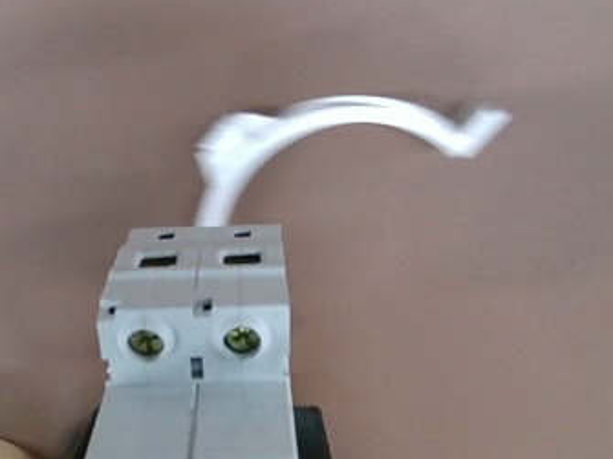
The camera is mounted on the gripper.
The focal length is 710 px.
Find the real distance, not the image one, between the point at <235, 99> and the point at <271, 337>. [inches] That's roughly 6.0in.
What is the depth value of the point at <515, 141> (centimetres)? About 27.9cm from the camera.
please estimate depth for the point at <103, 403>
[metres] Close to 0.137m.
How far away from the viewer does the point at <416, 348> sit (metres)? Maybe 0.316m.
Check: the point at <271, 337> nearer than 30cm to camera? Yes
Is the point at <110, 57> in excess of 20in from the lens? No
